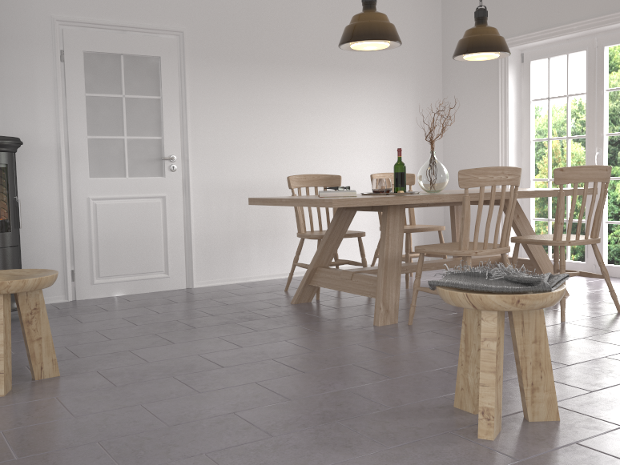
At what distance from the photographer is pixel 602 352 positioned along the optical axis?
340 cm

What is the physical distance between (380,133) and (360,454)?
4.86m

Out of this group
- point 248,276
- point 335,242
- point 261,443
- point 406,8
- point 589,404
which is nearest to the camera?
point 261,443

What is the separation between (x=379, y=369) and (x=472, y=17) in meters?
4.60

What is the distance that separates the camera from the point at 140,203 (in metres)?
5.53

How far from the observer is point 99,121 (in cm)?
535

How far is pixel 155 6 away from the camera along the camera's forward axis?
551 cm

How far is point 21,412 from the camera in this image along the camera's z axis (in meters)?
2.69

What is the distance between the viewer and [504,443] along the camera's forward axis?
2268 mm

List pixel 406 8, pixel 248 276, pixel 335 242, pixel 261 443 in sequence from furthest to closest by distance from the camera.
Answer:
pixel 406 8, pixel 248 276, pixel 335 242, pixel 261 443

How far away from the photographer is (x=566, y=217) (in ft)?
20.4

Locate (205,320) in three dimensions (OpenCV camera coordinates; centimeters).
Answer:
(-65, 55, 441)

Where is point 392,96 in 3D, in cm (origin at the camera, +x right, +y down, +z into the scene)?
(79, -130, 681)

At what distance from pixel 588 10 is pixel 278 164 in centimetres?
280

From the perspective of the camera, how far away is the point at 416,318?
14.2ft

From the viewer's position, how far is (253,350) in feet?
11.8

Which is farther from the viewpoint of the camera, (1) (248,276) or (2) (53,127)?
(1) (248,276)

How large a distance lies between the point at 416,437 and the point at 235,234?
383 cm

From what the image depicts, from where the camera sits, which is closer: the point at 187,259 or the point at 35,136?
the point at 35,136

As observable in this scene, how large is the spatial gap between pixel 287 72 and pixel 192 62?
2.92ft

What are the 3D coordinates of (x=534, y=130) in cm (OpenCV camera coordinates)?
(204, -92, 647)

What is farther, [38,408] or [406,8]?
[406,8]

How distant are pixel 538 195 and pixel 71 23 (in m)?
3.55
